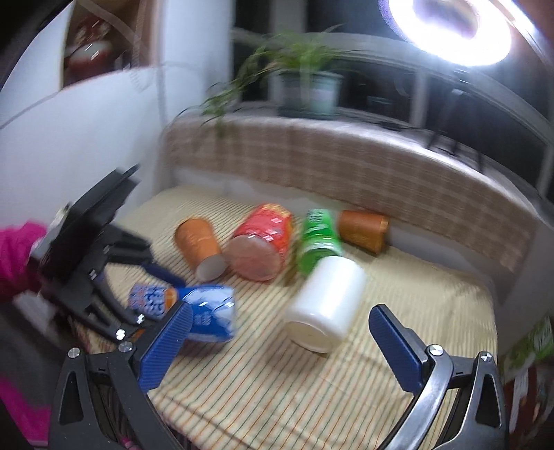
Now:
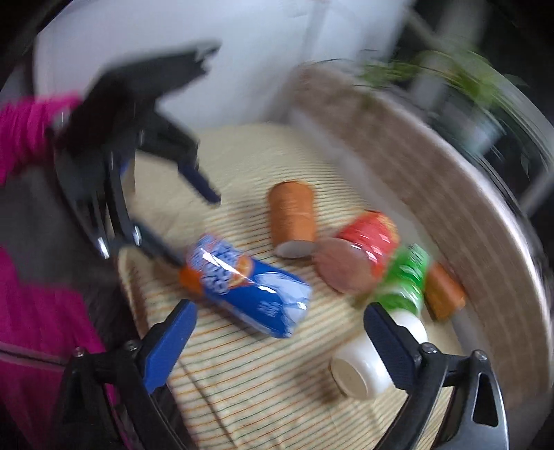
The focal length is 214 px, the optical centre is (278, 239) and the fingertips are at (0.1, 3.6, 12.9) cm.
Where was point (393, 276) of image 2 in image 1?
[302, 241]
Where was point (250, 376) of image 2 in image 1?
[229, 380]
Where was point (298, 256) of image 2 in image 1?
[220, 273]
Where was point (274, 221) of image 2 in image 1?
[187, 257]
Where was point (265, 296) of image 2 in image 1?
[196, 311]
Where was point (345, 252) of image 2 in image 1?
[249, 246]
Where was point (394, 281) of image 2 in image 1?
[303, 244]
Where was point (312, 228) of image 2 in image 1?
[215, 245]
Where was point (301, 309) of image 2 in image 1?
[230, 307]
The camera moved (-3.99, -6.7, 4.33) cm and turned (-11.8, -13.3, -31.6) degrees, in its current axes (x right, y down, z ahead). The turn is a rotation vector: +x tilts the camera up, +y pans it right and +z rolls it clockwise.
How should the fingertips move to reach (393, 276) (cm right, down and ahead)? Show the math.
In image 1: (302, 241)
Lens distortion: too large to triangulate
Estimated depth ≈ 24.9 cm
Right of the camera ≈ 15.2 cm
Down from the camera ≈ 4.8 cm
From the fingertips = (right, down, depth) - fingertips = (15.2, 4.8, 24.9) - (0.1, 3.6, 12.9) = (15.1, 1.2, 12.0) cm
Is that point where the fingertips would close? no
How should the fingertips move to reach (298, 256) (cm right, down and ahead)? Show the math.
In image 1: (220, 273)
Lens distortion: small
With the camera's turn undone = (220, 273) rotated by (11.8, 13.3, 31.6) degrees = (272, 209)
Shift in y = 209 - 256 = -47 px
Pixels from centre = 209 - 239 = -30 px
Depth = (focal length * move down - pixels from centre * move ahead) / shift = (214 * (-6.7) - (-30) * 4.33) / (-47) = (-1433.8 - (-129.9)) / (-47) = -1303.9 / (-47) = 27.7 cm
Right of the camera = (x - centre x) * depth / focal length = (298 - 278) * 27.7 / 214 = 2.6 cm
Down from the camera = (y - centre y) * depth / focal length = (256 - 239) * 27.7 / 214 = 2.2 cm
From the fingertips = (right, down, depth) - fingertips = (2.6, 2.2, 27.7) - (0.1, 3.6, 12.9) = (2.5, -1.4, 14.8) cm
Is that point where the fingertips would close? no
